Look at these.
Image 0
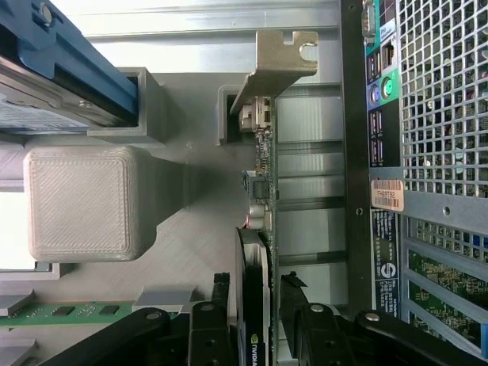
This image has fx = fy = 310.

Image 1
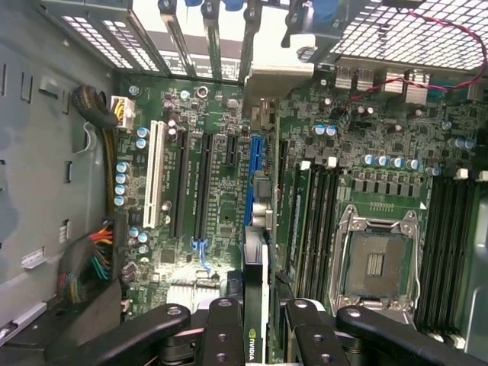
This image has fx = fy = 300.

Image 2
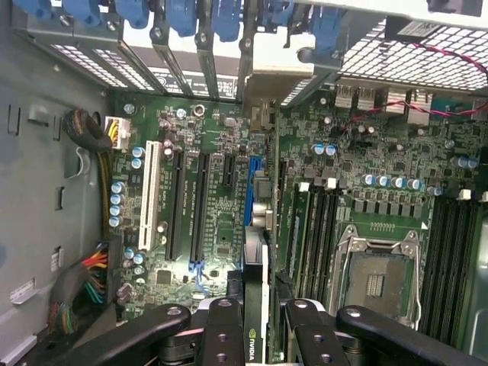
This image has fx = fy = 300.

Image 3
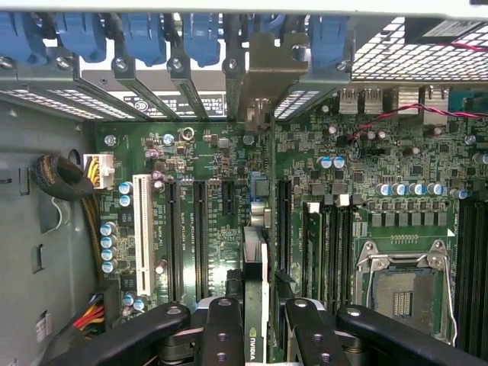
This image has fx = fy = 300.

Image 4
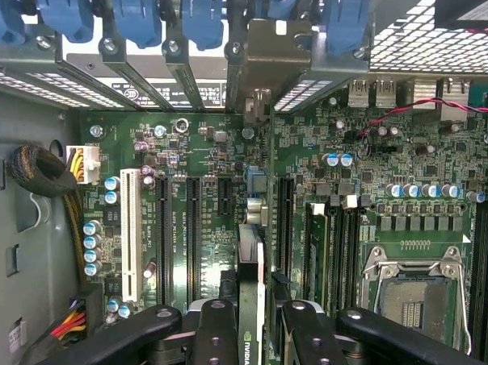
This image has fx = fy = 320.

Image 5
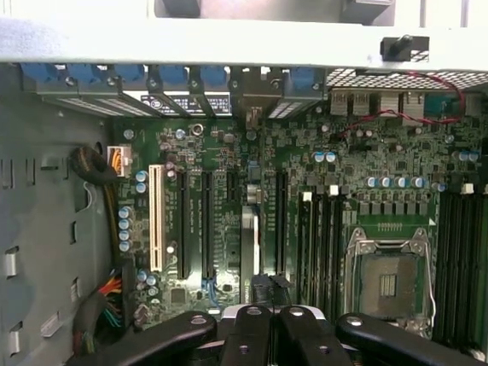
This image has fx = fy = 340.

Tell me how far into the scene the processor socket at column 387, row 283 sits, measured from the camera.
approx. 28.9 cm
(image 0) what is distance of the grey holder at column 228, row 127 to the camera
approx. 17.9 cm
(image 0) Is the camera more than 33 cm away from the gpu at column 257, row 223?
no
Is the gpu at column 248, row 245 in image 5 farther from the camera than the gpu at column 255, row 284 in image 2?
yes
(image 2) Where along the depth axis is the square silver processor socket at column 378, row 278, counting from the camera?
approx. 25.9 cm
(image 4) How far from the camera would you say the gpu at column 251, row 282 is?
approx. 12.9 cm
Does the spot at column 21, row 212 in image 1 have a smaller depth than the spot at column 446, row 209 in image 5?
yes
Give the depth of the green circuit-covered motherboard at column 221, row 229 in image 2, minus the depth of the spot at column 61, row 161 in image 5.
4.4 cm
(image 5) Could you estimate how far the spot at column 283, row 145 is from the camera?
approx. 27.9 cm
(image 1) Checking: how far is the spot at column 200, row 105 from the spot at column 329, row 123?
approx. 11.0 cm
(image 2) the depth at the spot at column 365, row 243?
approx. 25.6 cm
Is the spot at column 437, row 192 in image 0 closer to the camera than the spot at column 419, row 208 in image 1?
yes
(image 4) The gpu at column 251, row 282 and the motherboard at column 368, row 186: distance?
approx. 12.9 cm
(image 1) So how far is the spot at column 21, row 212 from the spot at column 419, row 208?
approx. 29.2 cm
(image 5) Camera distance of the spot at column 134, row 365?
approx. 8.0 cm
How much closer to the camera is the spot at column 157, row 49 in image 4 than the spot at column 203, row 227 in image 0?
11.5 cm
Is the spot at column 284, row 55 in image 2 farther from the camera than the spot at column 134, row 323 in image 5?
no
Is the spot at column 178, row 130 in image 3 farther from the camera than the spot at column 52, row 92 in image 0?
yes
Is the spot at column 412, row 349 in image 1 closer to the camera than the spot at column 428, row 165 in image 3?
yes
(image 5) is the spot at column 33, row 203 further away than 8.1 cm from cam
yes
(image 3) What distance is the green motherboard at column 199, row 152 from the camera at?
approx. 22.0 cm
